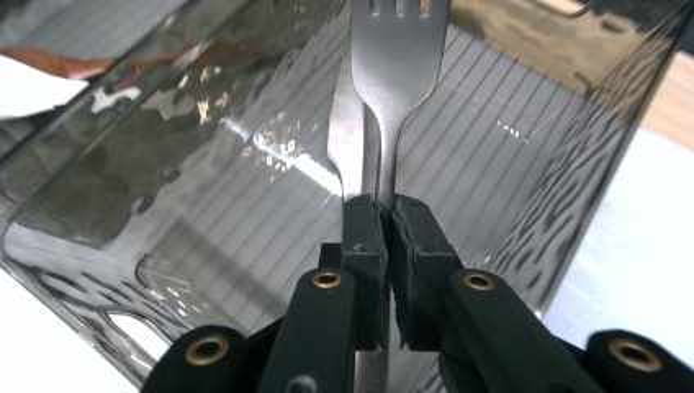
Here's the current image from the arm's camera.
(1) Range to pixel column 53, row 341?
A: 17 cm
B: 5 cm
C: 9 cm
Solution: A
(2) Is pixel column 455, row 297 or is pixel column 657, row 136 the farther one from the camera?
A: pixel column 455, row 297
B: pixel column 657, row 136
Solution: B
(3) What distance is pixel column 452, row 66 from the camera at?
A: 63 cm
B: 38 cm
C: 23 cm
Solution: C
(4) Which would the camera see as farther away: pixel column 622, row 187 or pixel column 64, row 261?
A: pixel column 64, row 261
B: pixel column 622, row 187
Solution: B
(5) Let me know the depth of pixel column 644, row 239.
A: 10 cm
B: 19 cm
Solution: B
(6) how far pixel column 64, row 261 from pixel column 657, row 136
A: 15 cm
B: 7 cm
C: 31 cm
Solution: C
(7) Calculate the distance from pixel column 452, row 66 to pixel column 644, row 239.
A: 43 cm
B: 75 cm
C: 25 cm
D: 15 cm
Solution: D
